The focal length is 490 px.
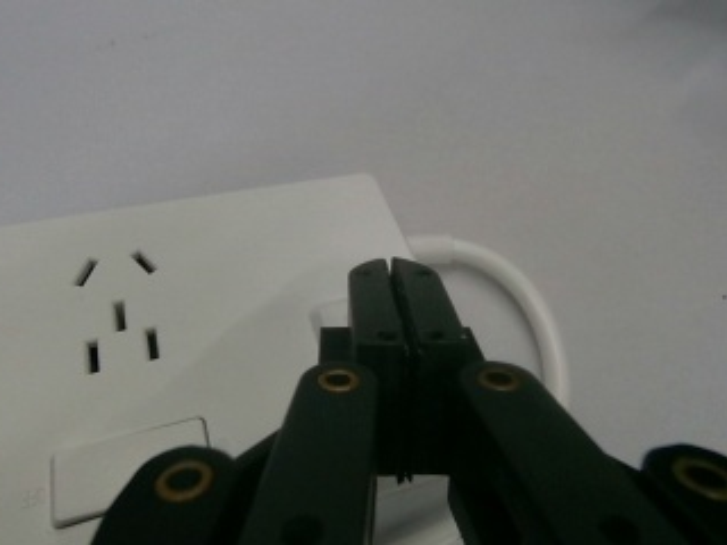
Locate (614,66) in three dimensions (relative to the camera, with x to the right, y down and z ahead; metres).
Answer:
(0.127, -0.105, 0.256)

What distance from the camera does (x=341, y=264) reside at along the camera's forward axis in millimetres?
133

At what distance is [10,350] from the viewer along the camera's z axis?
0.10 meters

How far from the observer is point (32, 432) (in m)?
0.10

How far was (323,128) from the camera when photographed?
0.20 meters

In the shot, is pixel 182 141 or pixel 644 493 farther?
pixel 182 141

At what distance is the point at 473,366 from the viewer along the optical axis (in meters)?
0.08

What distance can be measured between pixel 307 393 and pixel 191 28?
21.2 centimetres

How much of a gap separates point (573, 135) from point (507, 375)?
0.581 ft

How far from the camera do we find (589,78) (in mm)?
246

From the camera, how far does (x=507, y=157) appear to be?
20.3 centimetres

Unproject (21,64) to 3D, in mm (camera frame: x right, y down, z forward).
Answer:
(-138, -84, 191)

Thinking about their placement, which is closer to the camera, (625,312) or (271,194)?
(271,194)

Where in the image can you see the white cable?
(525, 303)

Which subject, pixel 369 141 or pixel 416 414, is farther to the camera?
pixel 369 141

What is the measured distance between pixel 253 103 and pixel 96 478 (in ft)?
0.50

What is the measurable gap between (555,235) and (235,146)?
123mm

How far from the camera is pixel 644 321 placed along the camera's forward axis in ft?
0.55
